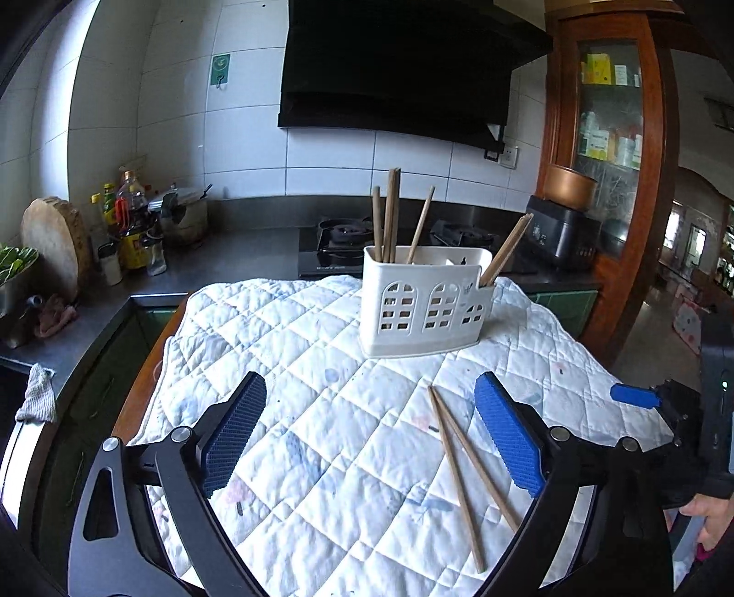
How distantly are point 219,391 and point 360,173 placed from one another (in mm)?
953

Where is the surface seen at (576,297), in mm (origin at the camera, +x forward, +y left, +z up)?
(850, -769, -3)

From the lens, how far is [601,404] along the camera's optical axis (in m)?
0.308

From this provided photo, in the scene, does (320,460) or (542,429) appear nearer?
(542,429)

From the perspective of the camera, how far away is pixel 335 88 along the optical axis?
2.538 feet

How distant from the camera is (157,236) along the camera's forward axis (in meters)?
0.597

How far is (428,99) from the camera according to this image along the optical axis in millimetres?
848

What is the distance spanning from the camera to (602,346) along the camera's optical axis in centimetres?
89.7

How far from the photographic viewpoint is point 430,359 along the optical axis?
0.404m

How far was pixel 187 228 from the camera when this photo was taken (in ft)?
2.555

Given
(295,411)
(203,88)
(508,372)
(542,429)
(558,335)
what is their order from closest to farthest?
(542,429) → (295,411) → (508,372) → (558,335) → (203,88)

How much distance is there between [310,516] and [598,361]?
130.3 cm

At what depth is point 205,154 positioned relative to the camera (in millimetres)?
847

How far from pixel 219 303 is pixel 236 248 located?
386mm

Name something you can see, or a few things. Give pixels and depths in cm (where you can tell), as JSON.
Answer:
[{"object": "round chopping board", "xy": [55, 243]}, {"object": "wooden cabinet", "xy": [610, 137]}, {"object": "white plastic utensil holder", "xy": [424, 303], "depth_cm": 36.8}, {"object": "gas stove", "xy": [348, 247], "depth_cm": 81.6}]

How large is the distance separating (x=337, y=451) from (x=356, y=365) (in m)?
0.136

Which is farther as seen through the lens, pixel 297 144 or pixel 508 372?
pixel 297 144

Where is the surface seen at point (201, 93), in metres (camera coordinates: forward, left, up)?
(0.718, 0.643, 0.773)
